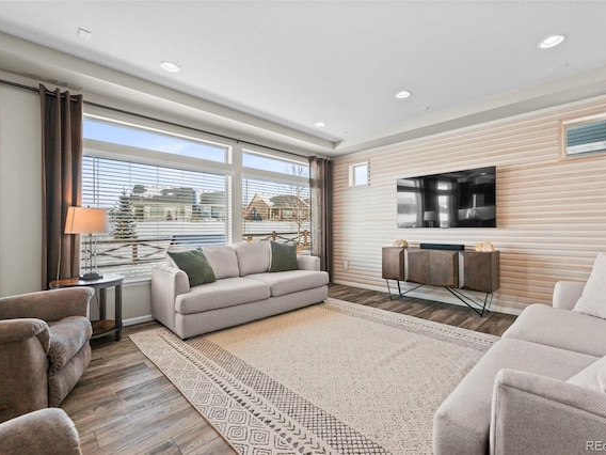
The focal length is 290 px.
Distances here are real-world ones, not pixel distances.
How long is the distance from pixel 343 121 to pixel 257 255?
2331 mm

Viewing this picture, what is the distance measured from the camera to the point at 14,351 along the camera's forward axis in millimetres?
1542

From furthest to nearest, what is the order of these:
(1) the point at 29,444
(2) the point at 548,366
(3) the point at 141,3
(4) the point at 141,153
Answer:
(4) the point at 141,153, (3) the point at 141,3, (2) the point at 548,366, (1) the point at 29,444

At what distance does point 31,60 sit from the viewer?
2545 mm

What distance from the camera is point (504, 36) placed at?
90.4 inches

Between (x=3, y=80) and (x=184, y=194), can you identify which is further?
(x=184, y=194)

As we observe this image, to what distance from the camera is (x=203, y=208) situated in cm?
419

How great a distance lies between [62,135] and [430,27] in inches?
139

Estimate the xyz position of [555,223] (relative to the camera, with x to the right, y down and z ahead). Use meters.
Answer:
(2.98, -0.04, 3.26)

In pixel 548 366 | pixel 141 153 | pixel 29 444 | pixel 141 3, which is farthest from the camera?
pixel 141 153

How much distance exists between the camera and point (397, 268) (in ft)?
13.8

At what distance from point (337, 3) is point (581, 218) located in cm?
342

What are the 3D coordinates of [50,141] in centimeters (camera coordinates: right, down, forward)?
(-248, -85, 292)

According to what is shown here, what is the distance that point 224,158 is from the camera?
4398 millimetres

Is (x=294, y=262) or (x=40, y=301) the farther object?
(x=294, y=262)

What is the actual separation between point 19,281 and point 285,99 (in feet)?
10.8

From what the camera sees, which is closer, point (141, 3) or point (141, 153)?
point (141, 3)

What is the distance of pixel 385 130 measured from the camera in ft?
14.5

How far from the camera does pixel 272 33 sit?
7.66 feet

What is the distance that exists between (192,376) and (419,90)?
3604 mm

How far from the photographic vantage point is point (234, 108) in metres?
3.81

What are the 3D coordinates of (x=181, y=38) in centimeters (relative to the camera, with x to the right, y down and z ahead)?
(-100, -157, 243)

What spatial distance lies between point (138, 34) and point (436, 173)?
387 cm
